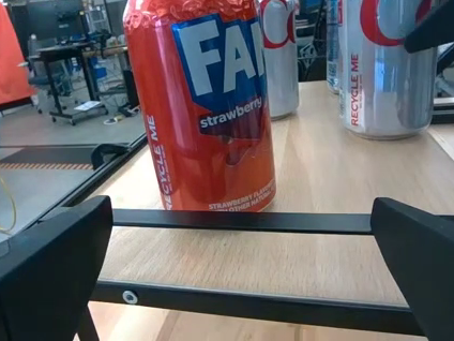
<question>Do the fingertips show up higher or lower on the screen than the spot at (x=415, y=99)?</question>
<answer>lower</answer>
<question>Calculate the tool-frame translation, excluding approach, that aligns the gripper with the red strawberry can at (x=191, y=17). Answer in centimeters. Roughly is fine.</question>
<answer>2 to the left, 6 up</answer>
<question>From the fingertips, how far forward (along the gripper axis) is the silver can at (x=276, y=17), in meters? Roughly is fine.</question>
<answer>0.27</answer>
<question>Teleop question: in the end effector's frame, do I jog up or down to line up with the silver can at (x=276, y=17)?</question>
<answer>up</answer>
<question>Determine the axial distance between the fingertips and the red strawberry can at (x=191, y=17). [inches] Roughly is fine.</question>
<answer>3</answer>
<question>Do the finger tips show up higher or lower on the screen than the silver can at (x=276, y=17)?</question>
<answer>lower</answer>
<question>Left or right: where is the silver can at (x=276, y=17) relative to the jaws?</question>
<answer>right</answer>
